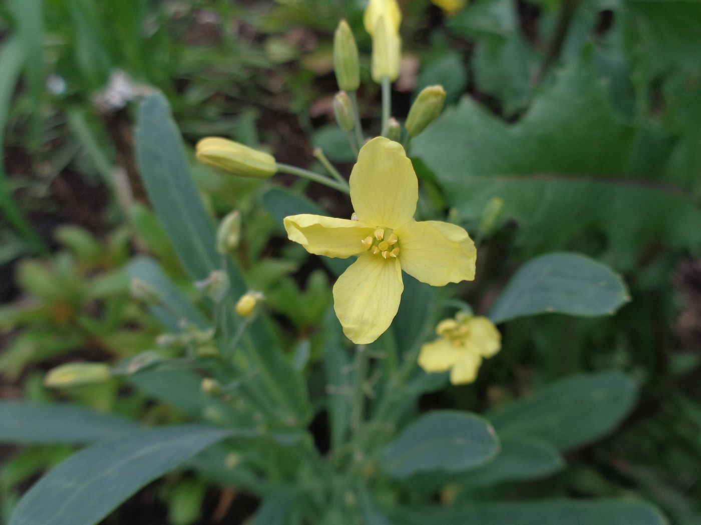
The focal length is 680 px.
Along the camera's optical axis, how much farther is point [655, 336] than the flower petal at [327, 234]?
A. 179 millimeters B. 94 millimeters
B
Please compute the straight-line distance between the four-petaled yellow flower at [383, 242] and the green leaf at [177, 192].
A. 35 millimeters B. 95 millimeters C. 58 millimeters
C
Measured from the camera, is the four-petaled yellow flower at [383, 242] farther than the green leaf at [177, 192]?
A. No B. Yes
A
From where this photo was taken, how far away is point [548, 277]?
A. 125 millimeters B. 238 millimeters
A
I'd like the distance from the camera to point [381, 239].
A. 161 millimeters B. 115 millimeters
B
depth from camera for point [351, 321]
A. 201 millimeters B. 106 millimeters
B
